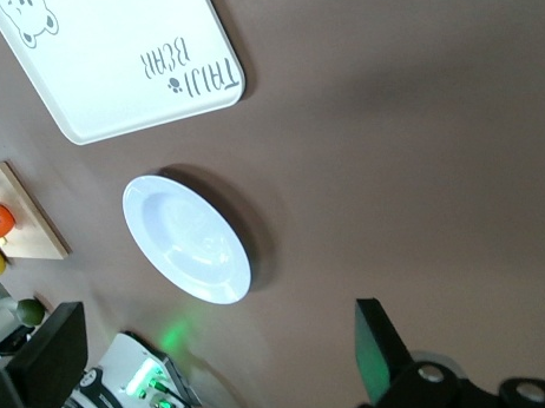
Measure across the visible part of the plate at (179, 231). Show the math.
True span ≈ 21.7 cm
Edge pixels: (130, 183), (243, 296)
Apparent span = √((243 − 130)² + (296 − 183)²) = 160 px
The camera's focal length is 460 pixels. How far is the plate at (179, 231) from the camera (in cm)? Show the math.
Depth = focal length × true span / apparent span = 460 × 21.7 / 160 = 62.4 cm
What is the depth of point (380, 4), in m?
0.35
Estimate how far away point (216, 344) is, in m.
0.81
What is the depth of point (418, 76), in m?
0.37
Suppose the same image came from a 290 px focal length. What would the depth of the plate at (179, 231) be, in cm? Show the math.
Depth = focal length × true span / apparent span = 290 × 21.7 / 160 = 39.3 cm
